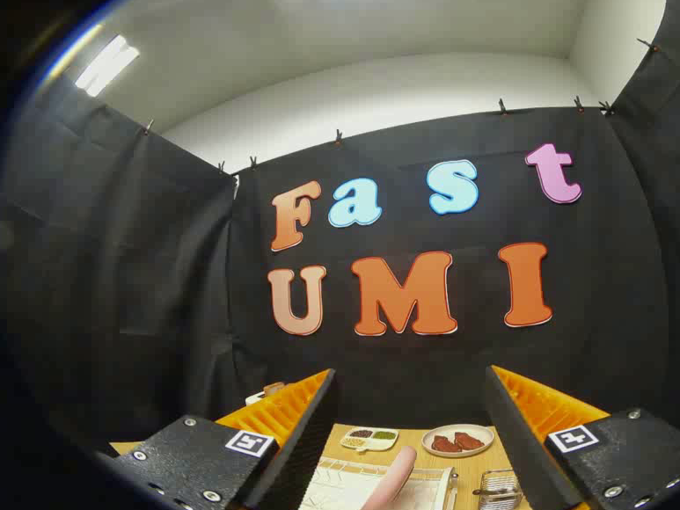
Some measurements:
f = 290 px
Q1. Find the distance between the small divided dish at (369, 440) and the camera. Give it in mm.
A1. About 669 millimetres

Q2. farther from camera: the surface at (356, 244) or the surface at (211, 285)?
A2. The surface at (211, 285)

Q3. Does the surface at (349, 207) sit beyond the 500 millimetres mark from the camera?
A3. Yes

